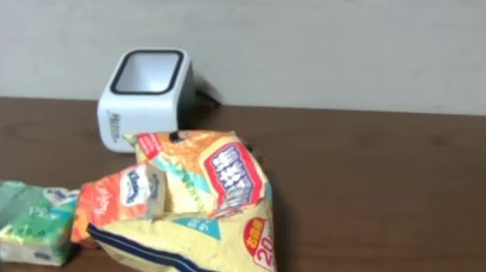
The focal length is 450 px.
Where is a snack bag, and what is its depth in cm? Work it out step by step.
Position in the image: (122, 197)
Endpoints: (73, 223), (164, 179)
Apparent span = √((164 − 73)² + (223 − 179)²) = 101 px
True span ≈ 7.8 cm
Depth = focal length × true span ÷ apparent span = 450 × 7.8 ÷ 101 = 34.8 cm
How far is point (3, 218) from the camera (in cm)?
36.0
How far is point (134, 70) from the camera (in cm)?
52.6
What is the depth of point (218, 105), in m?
0.63
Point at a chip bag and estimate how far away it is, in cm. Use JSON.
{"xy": [201, 248], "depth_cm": 27.8}
